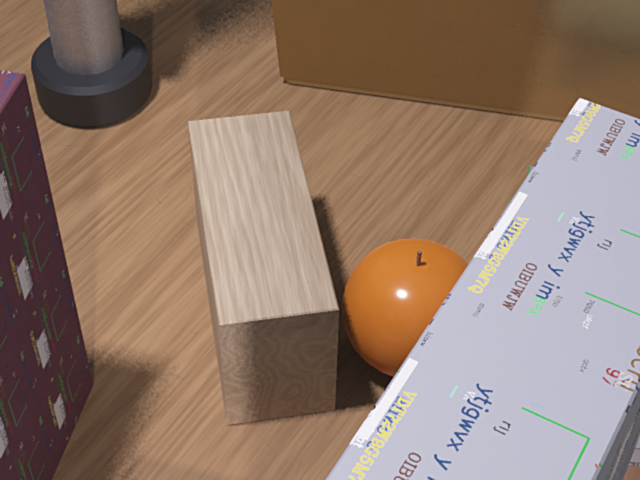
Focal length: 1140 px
<question>Please compute the straight-line distance between the block seen at (263, 268) and the laptop seen at (467, 51).
A. 0.03 meters
B. 0.07 meters
C. 0.25 meters
D. 0.13 meters</question>
<answer>C</answer>
<question>In this picture, how far from the camera is the block seen at (263, 268)?
A. 0.58 meters
B. 1.12 meters</question>
<answer>A</answer>
<question>how far the spot at (56, 1) from the spot at (248, 109)
A. 0.07 meters
B. 0.15 meters</question>
<answer>B</answer>
<question>is the spot at (400, 418) further away than 0.6 meters from cam
A. Yes
B. No</question>
<answer>B</answer>
<question>So how far away from us is the spot at (454, 430) in this picture?
A. 0.19 meters
B. 0.26 meters</question>
<answer>B</answer>
<question>How far away does the spot at (223, 303) sit from the point where this was shot?
A. 1.05 meters
B. 0.56 meters</question>
<answer>B</answer>
<question>How far are the spot at (223, 303) and the spot at (149, 156) from each other?
A. 0.41 meters
B. 0.23 meters
C. 0.13 meters</question>
<answer>B</answer>
<question>Checking: how far is the spot at (344, 338) from the spot at (454, 430)?
A. 0.40 meters
B. 0.73 meters</question>
<answer>A</answer>
